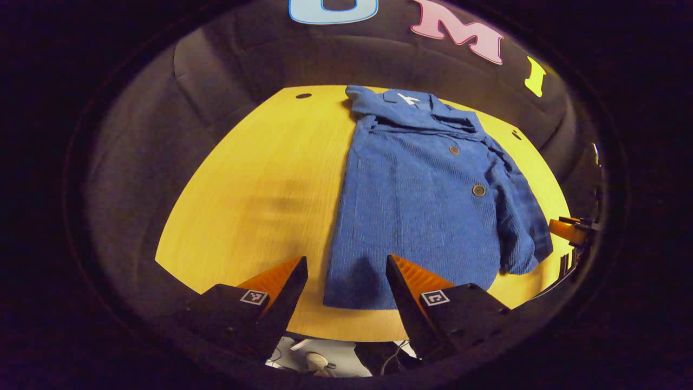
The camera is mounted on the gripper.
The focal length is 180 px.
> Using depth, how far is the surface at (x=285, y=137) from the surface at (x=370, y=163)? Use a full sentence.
The direct distance between the surface at (x=285, y=137) and the surface at (x=370, y=163) works out to 0.190 meters.
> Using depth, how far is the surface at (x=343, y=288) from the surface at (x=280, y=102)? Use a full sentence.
The direct distance between the surface at (x=343, y=288) and the surface at (x=280, y=102) works out to 0.569 meters.
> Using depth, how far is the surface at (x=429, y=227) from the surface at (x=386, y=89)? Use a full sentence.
The direct distance between the surface at (x=429, y=227) and the surface at (x=386, y=89) works out to 0.571 meters.
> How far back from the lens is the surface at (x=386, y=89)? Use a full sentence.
In this image, the depth of the surface at (x=386, y=89) is roughly 0.492 meters.
